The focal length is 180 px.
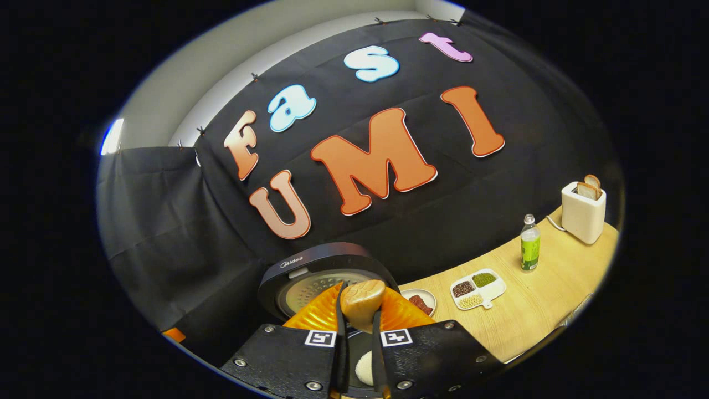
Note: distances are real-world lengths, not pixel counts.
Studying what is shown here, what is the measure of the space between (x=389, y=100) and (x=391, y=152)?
8.84 inches

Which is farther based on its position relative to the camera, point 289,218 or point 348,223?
point 289,218

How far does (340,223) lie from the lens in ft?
2.276

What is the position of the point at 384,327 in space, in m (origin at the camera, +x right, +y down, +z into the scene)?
(0.016, 0.079, 0.075)

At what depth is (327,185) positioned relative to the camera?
2.177ft

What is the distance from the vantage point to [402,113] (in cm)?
52.4

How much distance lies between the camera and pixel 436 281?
569 mm

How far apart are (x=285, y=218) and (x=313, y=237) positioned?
0.561 ft

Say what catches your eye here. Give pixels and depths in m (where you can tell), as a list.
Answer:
- toaster (582,213)
- green bottle (529,243)
- small dish (420,302): 0.480 m

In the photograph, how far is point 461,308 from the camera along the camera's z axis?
0.354 m

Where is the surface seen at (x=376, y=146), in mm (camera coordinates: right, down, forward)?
(71, -225, 575)

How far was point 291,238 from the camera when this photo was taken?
0.801 meters

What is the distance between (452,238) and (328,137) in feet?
2.105

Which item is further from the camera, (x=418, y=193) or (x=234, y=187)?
(x=234, y=187)

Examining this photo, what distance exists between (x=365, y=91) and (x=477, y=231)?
0.739 meters

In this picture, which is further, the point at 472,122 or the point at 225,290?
the point at 225,290

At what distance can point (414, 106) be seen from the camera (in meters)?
0.509

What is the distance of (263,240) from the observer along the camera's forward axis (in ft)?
2.866
